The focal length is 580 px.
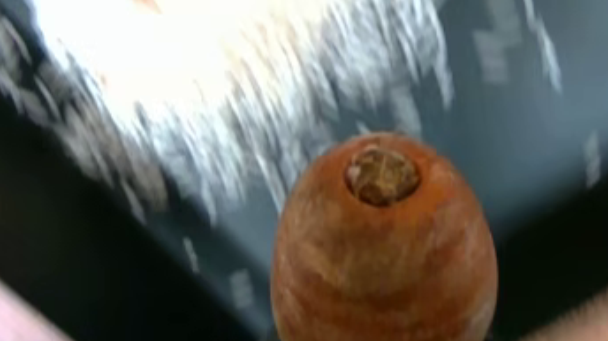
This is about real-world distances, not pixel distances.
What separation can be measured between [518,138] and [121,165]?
0.378 ft

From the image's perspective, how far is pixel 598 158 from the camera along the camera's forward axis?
0.150 m

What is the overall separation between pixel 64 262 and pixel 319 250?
137 mm

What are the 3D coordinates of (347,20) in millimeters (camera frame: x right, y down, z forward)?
(11, -39, 146)

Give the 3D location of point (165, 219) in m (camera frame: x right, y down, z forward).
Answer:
(-0.041, 0.015, 0.184)

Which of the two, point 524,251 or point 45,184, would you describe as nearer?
point 524,251

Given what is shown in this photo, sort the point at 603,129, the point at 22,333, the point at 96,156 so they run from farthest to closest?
the point at 22,333
the point at 96,156
the point at 603,129

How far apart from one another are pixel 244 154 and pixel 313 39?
40 mm

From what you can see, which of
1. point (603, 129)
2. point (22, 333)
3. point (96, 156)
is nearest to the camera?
point (603, 129)

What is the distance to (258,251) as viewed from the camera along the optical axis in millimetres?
183

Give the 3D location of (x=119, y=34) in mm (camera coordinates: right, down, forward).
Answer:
(-49, -37, 160)

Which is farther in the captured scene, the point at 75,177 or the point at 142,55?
the point at 75,177

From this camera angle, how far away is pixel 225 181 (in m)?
0.173

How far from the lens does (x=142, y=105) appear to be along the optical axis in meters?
0.168

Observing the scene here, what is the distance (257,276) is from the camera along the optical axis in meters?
0.187

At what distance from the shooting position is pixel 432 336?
2.41 inches

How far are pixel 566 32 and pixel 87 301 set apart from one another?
153 mm

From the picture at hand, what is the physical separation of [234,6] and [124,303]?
0.308 feet

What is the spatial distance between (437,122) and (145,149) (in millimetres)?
84

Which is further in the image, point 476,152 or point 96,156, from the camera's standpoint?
point 96,156

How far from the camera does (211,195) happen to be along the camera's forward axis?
177 mm

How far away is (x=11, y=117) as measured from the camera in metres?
0.176

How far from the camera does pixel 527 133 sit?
0.494ft
